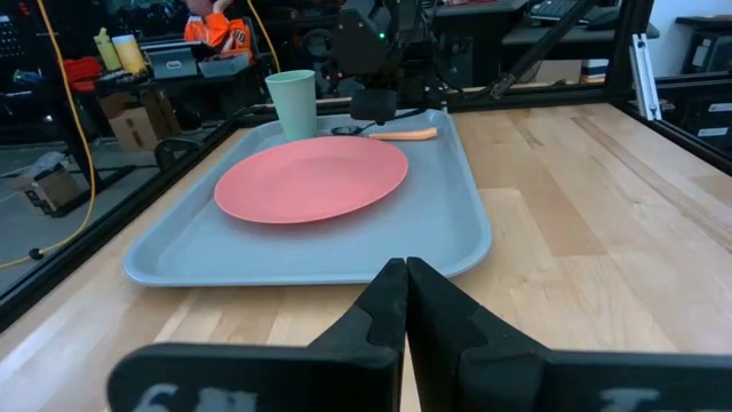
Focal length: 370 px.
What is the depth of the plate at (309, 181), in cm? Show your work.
Physical span ~ 23.9 cm
Opposite edges: (214, 196), (407, 164)
Apparent span = sqrt((407 - 214)**2 + (196 - 164)**2) = 196 px
Depth = focal length * physical span / apparent span = 370 * 23.9 / 196 = 45.1 cm
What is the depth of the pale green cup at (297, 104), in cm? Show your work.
Physical span ~ 6.4 cm
Opposite edges: (276, 107), (314, 102)
Apparent span = sqrt((314 - 276)**2 + (107 - 102)**2) = 38 px
Depth = focal length * physical span / apparent span = 370 * 6.4 / 38 = 62.3 cm
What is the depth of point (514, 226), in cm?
37.5
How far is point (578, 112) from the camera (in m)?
0.649
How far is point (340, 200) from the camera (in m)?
0.437
